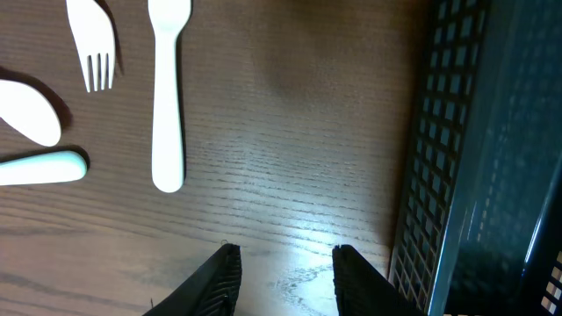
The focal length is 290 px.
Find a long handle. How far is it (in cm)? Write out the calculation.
Pixel: (167, 140)
Edge pixels: (167, 37), (167, 191)
Apparent size = 191 − 37 = 154 px
Real size ≈ 10.3 cm
Distance = focal length × real size / apparent size = 290 × 10.3 / 154 = 19.4 cm
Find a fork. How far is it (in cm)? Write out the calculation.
Pixel: (90, 22)
Edge pixels: (76, 47), (113, 37)
Apparent size = √((113 − 76)² + (47 − 37)²) = 38 px
Real size ≈ 2.4 cm
Distance = focal length × real size / apparent size = 290 × 2.4 / 38 = 18.3 cm
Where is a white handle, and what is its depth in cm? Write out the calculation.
Pixel: (55, 167)
Edge pixels: (42, 154), (43, 183)
Apparent size = √((43 − 42)² + (183 − 154)²) = 29 px
Real size ≈ 2.1 cm
Distance = focal length × real size / apparent size = 290 × 2.1 / 29 = 21.0 cm
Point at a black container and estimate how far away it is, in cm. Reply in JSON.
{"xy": [479, 236], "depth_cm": 20.6}
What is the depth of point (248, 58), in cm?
18.1
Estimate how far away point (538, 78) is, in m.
0.174
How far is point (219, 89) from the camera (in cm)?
18.7
